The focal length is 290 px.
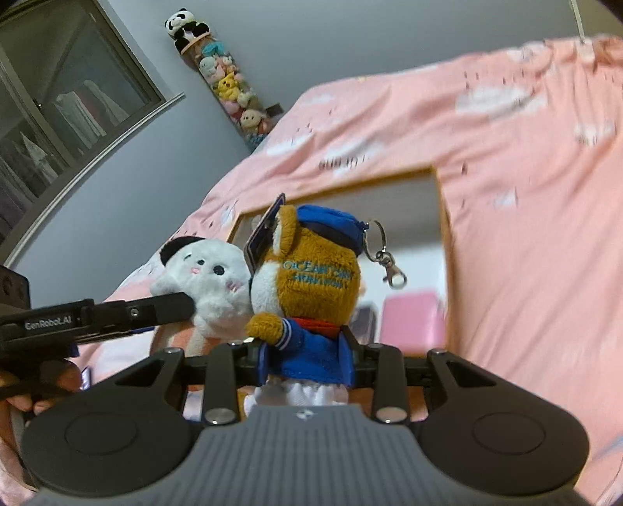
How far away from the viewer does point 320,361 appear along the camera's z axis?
11.5cm

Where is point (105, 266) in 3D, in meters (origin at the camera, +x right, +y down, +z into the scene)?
(-1.015, 0.003, 1.182)

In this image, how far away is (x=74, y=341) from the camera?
0.529 ft

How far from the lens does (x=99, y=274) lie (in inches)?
45.38

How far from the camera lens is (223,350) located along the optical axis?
0.296ft

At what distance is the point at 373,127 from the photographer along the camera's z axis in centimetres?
55.9

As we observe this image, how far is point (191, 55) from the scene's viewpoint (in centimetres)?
149.1

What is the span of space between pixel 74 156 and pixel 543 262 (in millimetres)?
1806

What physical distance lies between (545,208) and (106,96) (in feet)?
6.672

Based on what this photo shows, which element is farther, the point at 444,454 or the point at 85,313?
the point at 85,313

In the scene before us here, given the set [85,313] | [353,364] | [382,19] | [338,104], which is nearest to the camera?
[353,364]

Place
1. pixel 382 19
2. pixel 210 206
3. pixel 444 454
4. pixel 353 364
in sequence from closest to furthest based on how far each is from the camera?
pixel 444 454 → pixel 353 364 → pixel 210 206 → pixel 382 19

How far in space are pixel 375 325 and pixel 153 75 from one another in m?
1.992

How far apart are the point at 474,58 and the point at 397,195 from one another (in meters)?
0.813

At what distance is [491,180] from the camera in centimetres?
36.1

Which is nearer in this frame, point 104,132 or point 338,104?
point 338,104

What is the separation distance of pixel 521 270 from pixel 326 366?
227mm

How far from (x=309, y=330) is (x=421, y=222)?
11.04 inches

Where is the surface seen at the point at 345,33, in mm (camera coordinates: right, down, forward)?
(205, -1382, 1325)

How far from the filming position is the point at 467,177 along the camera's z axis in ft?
1.270

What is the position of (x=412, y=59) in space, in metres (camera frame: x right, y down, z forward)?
(0.594, -1.216, 1.336)

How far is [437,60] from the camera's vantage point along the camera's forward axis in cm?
127.9
